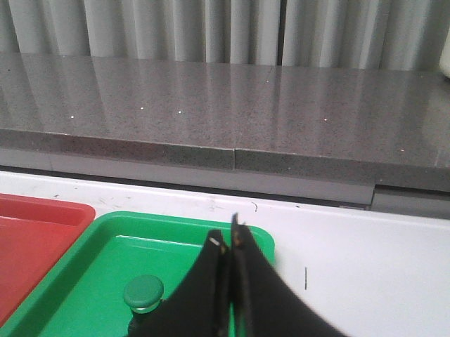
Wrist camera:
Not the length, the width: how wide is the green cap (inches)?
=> 1.4
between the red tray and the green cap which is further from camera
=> red tray
